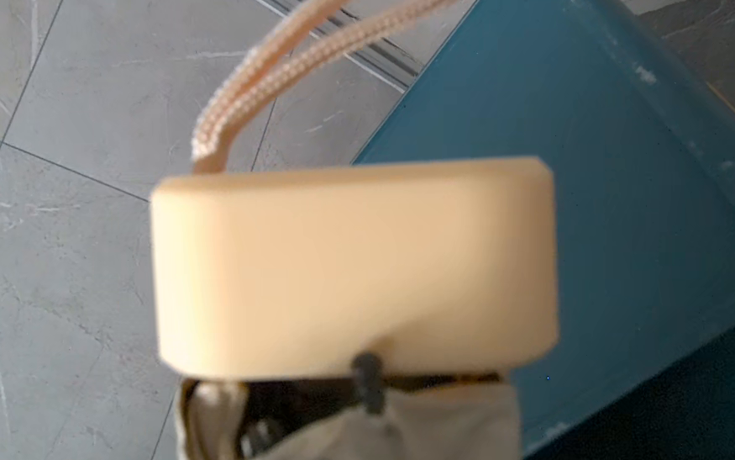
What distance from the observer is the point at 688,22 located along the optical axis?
452 mm

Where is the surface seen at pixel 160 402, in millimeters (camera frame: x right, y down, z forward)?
(-235, 181, 639)

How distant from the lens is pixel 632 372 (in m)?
0.162

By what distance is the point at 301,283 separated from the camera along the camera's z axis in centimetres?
7.7

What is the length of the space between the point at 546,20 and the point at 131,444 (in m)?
0.593

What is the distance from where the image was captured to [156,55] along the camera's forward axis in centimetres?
63.0

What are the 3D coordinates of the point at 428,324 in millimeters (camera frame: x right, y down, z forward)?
(8, 12, 77)

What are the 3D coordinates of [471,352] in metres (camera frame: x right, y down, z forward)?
(0.014, 0.016, 0.077)

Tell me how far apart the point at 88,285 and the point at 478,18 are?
0.497 meters

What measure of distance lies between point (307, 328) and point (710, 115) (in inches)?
5.78

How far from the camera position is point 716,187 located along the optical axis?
6.24 inches

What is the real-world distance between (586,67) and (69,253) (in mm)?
549

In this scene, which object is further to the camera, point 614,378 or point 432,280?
point 614,378

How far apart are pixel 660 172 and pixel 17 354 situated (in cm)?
60.3

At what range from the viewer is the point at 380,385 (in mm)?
74

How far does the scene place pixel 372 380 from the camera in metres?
0.074

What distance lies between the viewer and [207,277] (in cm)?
7.7

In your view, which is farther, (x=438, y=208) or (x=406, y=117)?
(x=406, y=117)

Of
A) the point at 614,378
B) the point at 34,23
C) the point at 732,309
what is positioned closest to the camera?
the point at 732,309

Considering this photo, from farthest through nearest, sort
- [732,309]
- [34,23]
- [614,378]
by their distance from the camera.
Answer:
1. [34,23]
2. [614,378]
3. [732,309]

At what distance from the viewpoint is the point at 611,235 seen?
182mm

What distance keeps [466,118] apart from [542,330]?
198 millimetres

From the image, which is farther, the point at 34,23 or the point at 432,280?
the point at 34,23
